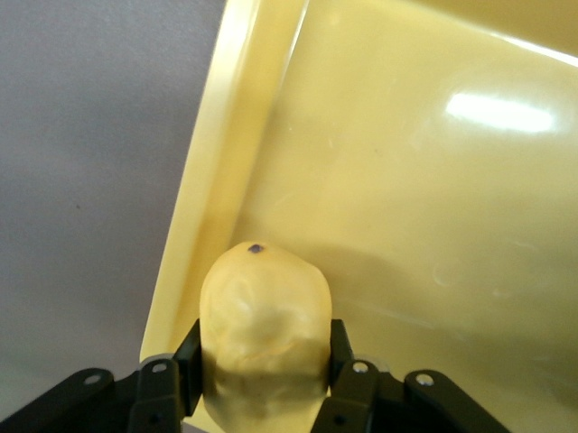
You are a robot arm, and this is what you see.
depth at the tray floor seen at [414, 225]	0.179 metres
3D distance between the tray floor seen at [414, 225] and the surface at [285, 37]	0.113 metres
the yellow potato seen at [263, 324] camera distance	0.125 metres
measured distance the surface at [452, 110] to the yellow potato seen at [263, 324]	0.129 metres
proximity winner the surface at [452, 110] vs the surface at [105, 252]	the surface at [452, 110]
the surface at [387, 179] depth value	0.176 metres
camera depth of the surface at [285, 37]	0.166 metres
